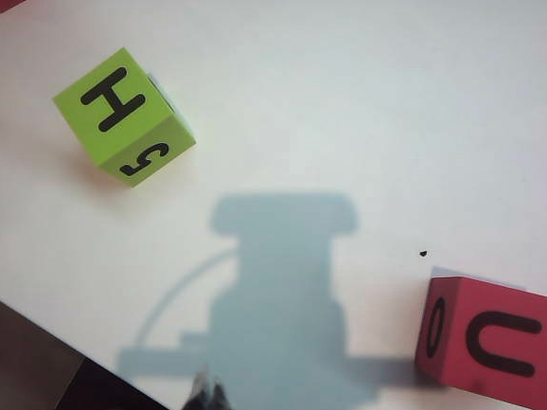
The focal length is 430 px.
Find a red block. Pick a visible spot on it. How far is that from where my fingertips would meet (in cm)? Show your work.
Where the fingertips would meet: at (209, 393), depth ≈ 9.6 cm
Red block: at (483, 336), depth ≈ 19.7 cm
Forward = object depth - fingertip depth = 19.7 - 9.6 = 10.1 cm
Right of the fingertips ≈ 11.5 cm
Down from the fingertips ≈ 1.3 cm
Total distance = √(forward² + right² + down²) = √(10.1² + 11.5² + 1.3²) = 15.4 cm
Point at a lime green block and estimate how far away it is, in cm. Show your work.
Pixel: (121, 118)
Edge pixels: (85, 148), (160, 94)
Span in pixels = √((160 - 85)² + (148 - 94)²) = 92 px
Physical span ≈ 5.1 cm
Depth = focal length · physical span / span in pixels = 430 · 5.1 / 92 = 23.8 cm
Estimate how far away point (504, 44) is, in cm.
26.3
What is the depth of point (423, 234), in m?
0.254
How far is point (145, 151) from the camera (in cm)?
25.0
